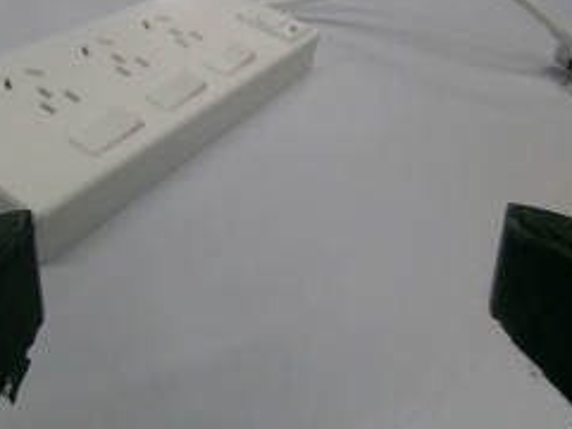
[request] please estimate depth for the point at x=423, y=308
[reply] About 209 millimetres from the camera.
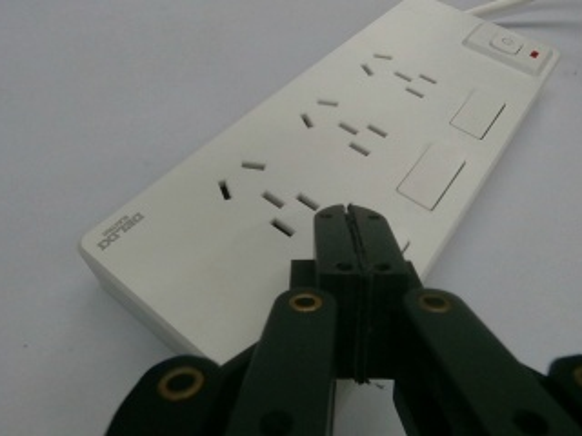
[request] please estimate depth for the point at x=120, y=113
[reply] About 183 millimetres from the camera.
